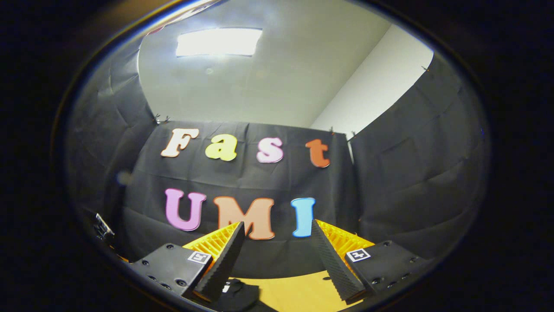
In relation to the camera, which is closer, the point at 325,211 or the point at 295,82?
the point at 325,211

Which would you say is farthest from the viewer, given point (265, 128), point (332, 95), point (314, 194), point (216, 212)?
point (332, 95)

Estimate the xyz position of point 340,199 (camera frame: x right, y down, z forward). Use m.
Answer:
(0.476, 0.242, 0.907)

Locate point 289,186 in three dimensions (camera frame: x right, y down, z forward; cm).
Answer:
(10.5, 12.4, 89.3)

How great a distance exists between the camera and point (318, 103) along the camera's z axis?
84.02 inches

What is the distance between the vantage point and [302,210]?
826mm

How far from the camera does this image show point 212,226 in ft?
2.29

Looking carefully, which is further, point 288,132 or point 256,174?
point 288,132

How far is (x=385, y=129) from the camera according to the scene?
0.85 meters

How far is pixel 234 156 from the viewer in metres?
0.94

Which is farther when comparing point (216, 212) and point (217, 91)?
point (217, 91)

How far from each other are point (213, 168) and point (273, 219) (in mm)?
514

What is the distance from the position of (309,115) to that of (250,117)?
1083 mm

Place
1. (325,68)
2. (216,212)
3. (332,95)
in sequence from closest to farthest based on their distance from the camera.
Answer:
1. (216,212)
2. (325,68)
3. (332,95)

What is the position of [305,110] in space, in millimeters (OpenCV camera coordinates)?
(569, -1183, 2297)

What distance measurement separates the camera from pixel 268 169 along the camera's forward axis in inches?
36.77

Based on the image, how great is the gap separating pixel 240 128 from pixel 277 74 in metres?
1.28

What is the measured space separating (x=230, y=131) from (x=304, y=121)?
1933 mm

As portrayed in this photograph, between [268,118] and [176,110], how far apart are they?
1.69 m

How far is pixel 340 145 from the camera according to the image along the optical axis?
3.792ft

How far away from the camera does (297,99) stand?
2.06m

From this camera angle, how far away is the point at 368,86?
1191 mm

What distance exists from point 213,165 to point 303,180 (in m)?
0.61
